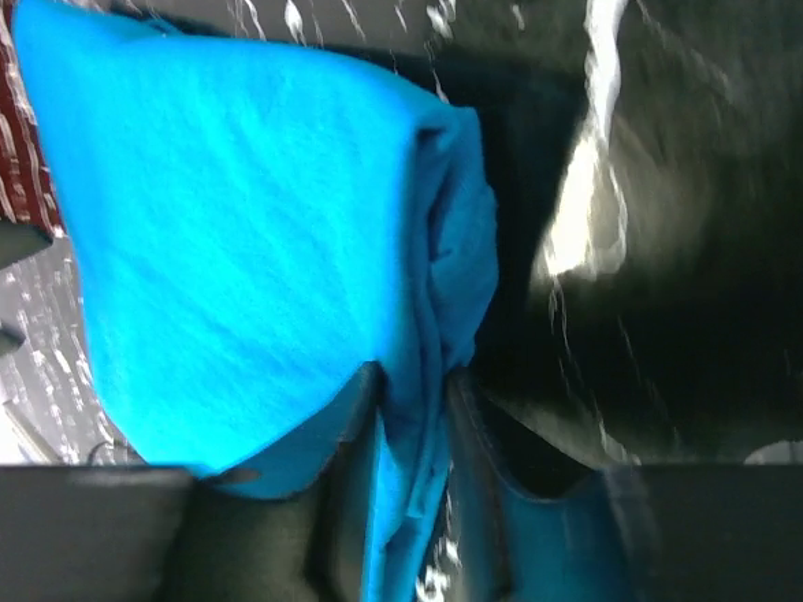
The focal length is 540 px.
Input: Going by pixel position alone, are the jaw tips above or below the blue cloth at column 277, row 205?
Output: Below.
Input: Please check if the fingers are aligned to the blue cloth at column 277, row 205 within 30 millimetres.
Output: No.
